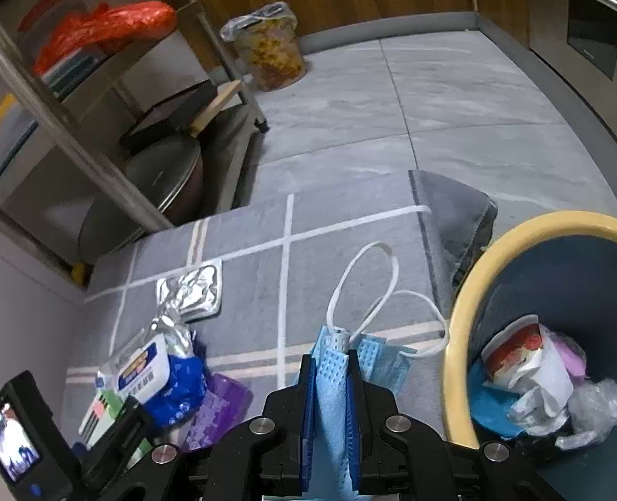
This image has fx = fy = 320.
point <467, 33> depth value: 0.990 m
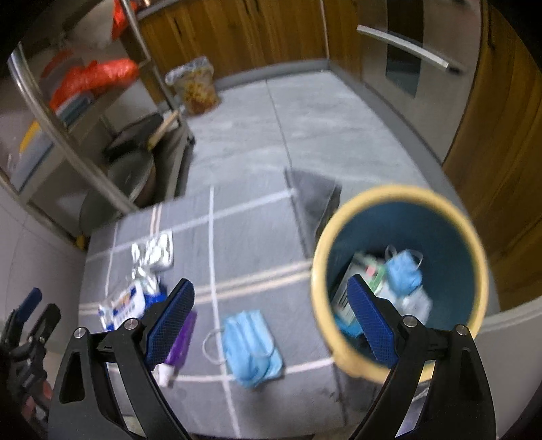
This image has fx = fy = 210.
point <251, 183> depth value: 0.351 m
